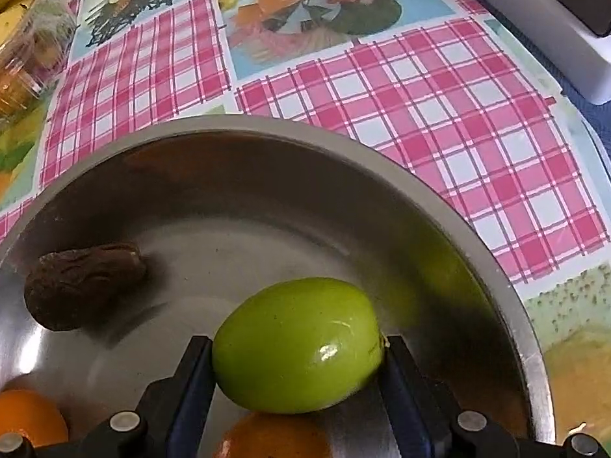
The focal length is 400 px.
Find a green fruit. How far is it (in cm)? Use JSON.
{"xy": [298, 345], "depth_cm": 10.0}
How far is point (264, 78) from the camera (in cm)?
17.5
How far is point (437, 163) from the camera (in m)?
0.143
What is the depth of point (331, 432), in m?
0.125
